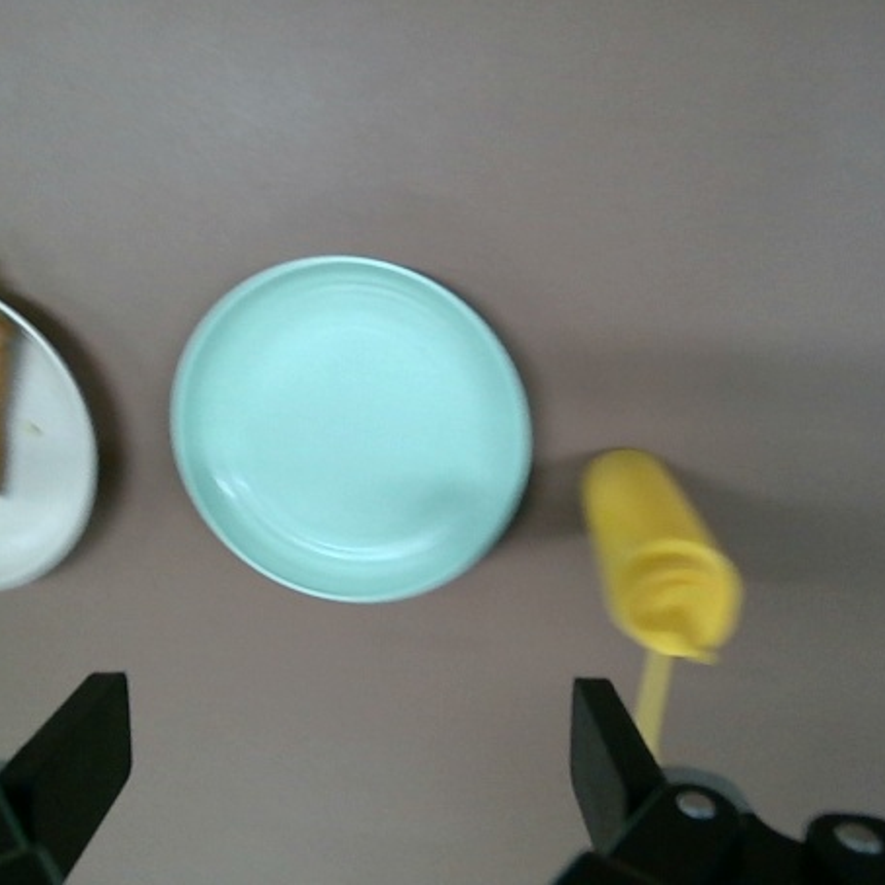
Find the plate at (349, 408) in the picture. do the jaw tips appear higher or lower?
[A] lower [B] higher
[A] lower
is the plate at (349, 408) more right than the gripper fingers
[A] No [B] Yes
[A] No
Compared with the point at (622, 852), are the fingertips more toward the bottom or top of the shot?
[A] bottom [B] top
[B] top
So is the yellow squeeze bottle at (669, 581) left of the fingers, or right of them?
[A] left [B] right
[B] right
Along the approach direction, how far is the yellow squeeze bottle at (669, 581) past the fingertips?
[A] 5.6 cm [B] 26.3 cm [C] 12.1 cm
[C] 12.1 cm
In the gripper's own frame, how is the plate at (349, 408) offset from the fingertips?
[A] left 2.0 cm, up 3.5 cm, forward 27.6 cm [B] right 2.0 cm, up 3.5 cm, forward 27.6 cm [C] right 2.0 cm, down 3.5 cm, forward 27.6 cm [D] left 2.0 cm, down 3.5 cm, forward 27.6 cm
[A] left 2.0 cm, up 3.5 cm, forward 27.6 cm
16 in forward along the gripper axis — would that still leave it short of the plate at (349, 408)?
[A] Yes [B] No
[B] No
